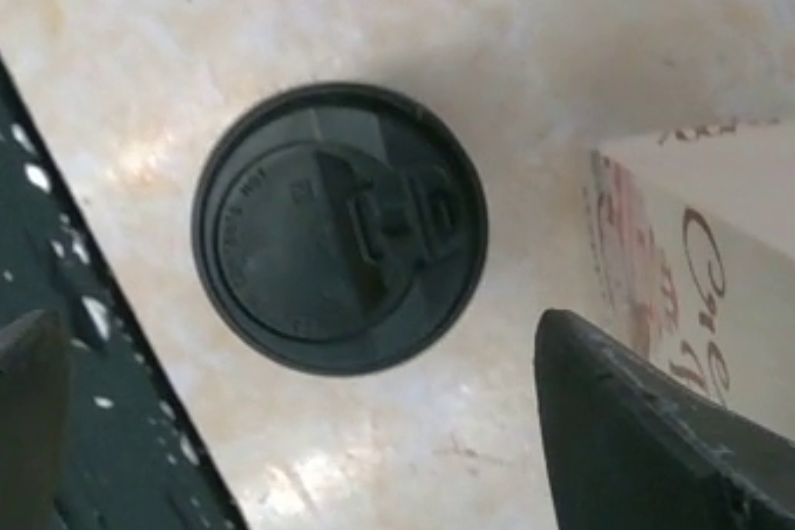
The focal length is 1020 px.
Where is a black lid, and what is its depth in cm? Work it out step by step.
Location: (338, 191)
Edge pixels: (195, 229), (486, 229)
Apparent size = 486 - 195 = 291 px
Physical size ≈ 8.5 cm
Depth = focal length · physical size / apparent size = 1020 · 8.5 / 291 = 29.8 cm
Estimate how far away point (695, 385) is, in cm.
22.8
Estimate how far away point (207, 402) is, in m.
0.413
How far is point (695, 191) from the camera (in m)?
0.230
